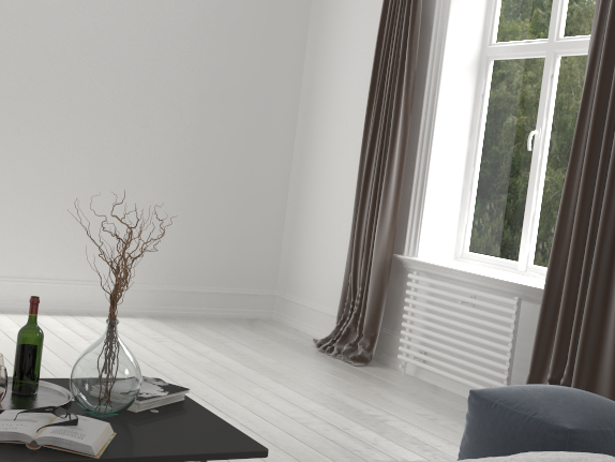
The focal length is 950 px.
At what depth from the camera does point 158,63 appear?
634cm

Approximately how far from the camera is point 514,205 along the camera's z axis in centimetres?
552

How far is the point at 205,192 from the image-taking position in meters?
6.64

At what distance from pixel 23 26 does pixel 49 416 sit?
3.85m

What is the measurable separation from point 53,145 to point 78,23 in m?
0.80

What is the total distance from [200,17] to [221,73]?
0.41 m

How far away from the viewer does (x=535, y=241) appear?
537 cm

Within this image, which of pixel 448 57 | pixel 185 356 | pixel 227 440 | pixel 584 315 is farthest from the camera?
pixel 448 57

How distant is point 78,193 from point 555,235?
10.3 feet

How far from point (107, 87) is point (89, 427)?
3976 millimetres

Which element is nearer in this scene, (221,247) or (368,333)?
(368,333)

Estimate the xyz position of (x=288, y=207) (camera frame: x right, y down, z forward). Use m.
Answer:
(-0.14, -0.17, 6.97)

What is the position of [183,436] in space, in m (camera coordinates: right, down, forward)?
(-0.35, 0.58, 2.70)

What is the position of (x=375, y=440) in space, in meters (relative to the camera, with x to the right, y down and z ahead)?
(0.29, 0.89, 4.11)

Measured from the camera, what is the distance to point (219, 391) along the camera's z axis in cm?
460

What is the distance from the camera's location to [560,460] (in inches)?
87.1

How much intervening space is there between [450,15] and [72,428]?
390 cm

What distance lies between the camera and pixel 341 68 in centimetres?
651

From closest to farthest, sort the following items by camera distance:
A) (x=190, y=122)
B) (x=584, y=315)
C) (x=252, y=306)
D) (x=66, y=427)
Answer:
(x=66, y=427), (x=584, y=315), (x=190, y=122), (x=252, y=306)

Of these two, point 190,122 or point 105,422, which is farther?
point 190,122

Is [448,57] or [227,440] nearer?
[227,440]

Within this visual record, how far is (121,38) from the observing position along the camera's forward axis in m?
6.19

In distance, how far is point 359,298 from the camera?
19.4ft
